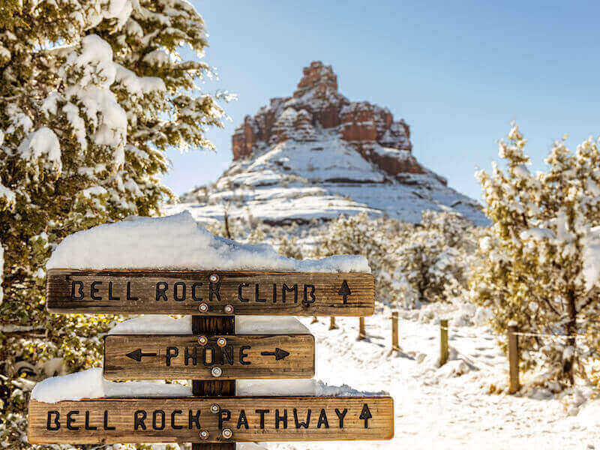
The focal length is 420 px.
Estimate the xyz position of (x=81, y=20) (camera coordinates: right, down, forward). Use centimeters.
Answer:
(-215, -201, 421)

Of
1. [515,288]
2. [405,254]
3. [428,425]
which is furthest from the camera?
[405,254]

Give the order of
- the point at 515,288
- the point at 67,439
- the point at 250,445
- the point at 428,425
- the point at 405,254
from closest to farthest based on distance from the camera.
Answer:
the point at 67,439 → the point at 250,445 → the point at 428,425 → the point at 515,288 → the point at 405,254

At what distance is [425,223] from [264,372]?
109 feet

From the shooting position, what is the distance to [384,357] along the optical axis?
34.0 ft

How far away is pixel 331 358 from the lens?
11.1 m

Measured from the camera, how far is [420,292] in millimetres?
27874

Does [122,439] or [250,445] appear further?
[250,445]

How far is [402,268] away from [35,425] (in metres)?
28.0

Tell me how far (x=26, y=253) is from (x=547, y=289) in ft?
24.3

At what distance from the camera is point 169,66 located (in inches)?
262

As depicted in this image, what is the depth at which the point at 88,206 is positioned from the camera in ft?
13.2

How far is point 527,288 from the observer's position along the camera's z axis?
23.1 feet

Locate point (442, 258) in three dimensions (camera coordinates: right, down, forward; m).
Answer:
(8.86, 2.08, 25.77)

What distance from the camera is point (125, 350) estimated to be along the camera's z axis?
215 centimetres

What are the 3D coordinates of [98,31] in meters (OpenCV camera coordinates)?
(-2.70, -2.59, 5.74)

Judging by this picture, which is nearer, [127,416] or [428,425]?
[127,416]

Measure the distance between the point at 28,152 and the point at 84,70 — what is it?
1.05 metres

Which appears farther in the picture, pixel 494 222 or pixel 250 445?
pixel 494 222

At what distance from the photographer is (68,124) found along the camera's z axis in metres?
4.22

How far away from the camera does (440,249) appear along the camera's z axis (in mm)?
27259

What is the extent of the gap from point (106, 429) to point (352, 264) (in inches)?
58.2

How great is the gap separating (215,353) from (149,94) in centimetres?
449
